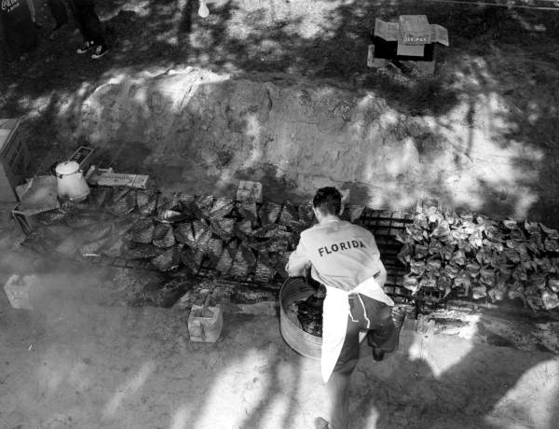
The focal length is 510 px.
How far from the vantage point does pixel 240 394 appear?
4.79 metres

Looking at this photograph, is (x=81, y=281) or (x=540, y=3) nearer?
(x=81, y=281)

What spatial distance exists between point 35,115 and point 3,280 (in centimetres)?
345

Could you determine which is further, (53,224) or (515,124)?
(515,124)

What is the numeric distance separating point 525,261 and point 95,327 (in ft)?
14.8

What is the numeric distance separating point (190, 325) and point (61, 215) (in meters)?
2.25

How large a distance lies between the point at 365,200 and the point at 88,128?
14.4 ft

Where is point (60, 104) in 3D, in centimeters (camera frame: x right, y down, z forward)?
(-358, -179, 838)

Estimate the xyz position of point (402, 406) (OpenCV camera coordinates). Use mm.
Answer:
(1123, 1741, 4668)

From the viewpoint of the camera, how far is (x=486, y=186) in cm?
671

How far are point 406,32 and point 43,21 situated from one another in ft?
23.6

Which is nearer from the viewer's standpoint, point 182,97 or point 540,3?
point 182,97

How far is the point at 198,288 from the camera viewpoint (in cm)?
559

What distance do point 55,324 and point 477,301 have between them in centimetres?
439

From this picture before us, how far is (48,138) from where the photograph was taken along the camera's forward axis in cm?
795

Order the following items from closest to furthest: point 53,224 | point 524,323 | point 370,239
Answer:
1. point 370,239
2. point 524,323
3. point 53,224

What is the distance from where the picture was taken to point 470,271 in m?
5.23

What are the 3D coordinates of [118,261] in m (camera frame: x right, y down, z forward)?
(-1.84, 0.54, 5.88)

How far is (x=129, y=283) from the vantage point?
5.75 meters

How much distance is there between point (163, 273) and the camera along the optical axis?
572cm

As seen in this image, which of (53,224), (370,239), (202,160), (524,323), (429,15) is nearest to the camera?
(370,239)

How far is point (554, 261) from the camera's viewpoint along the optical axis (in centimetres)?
527

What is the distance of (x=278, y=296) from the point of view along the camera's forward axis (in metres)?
5.43
